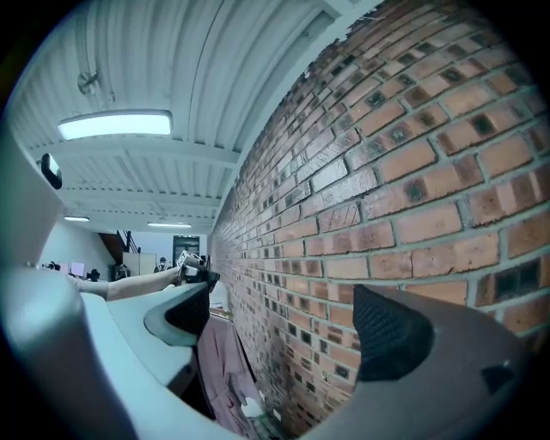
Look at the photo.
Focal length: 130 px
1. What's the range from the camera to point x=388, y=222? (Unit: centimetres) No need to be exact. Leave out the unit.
20
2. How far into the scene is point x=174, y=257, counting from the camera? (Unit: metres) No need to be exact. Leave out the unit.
4.46
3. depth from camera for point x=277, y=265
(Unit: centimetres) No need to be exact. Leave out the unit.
52
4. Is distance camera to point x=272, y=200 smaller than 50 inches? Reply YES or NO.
YES
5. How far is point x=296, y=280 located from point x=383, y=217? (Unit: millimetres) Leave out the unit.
323
